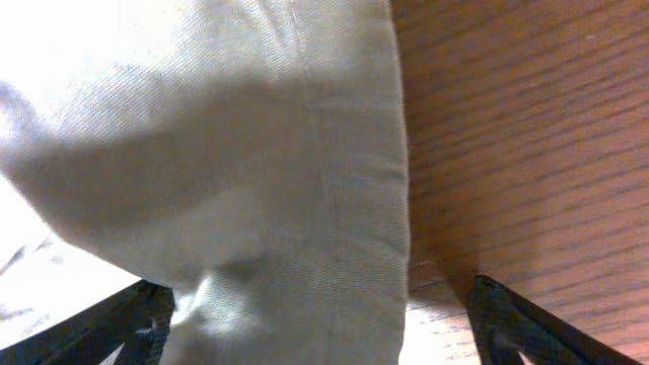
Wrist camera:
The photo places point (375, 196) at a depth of 92 millimeters.
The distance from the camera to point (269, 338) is 101 millimeters.
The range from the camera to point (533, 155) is 88 millimeters.
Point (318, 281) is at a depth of 96 millimeters.
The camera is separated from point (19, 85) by 93 millimeters.
